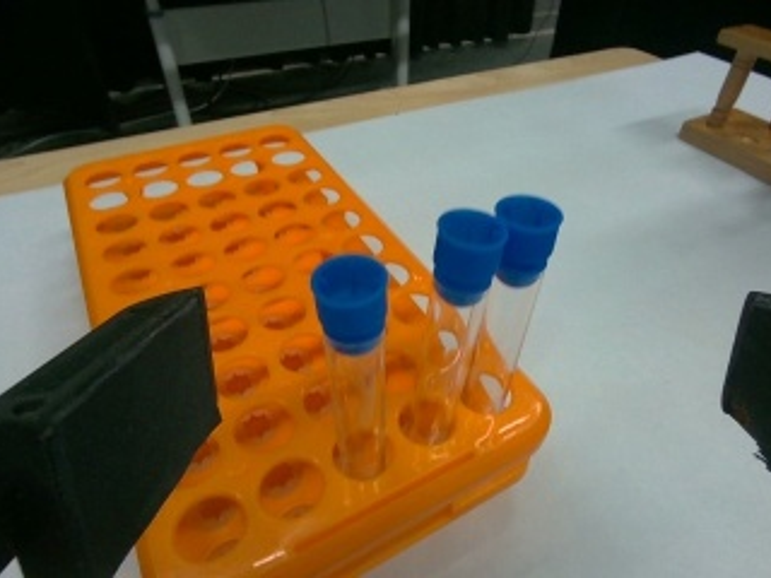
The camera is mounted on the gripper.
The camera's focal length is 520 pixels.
- Can you tell me whether the blue cap @ (471, 232) or the orange rack @ (222, 213) is closer to the camera?
- The blue cap
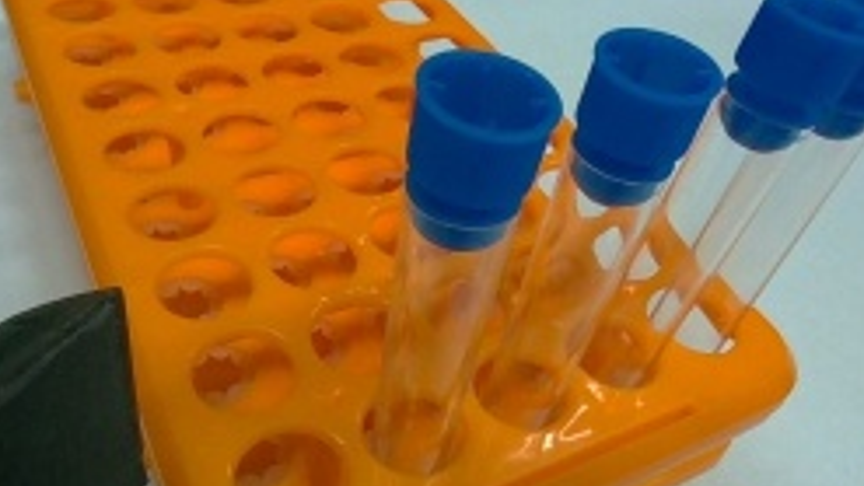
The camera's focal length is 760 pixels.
- Can you tell me whether the orange rack or the blue cap @ (652, 89) is closer to the camera?
- The blue cap
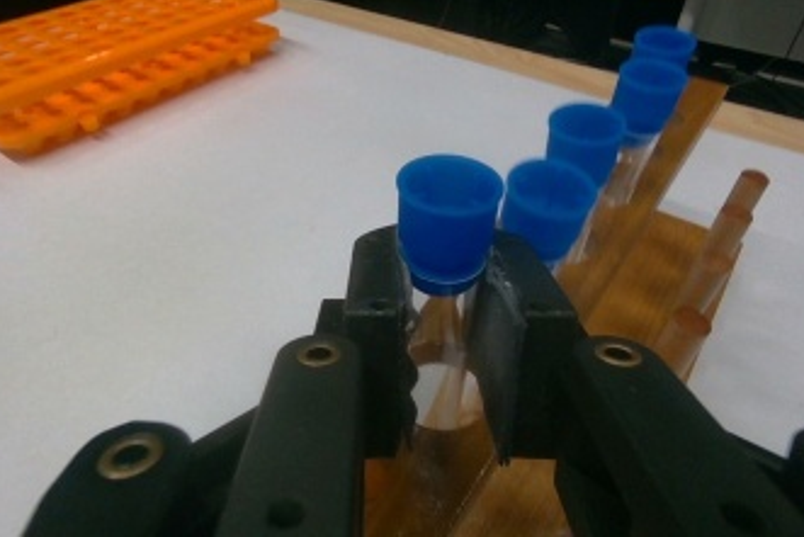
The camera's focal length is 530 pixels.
- Can you tell me whether the orange rack or the blue cap @ (448, 185) is closer to the camera?
- The blue cap
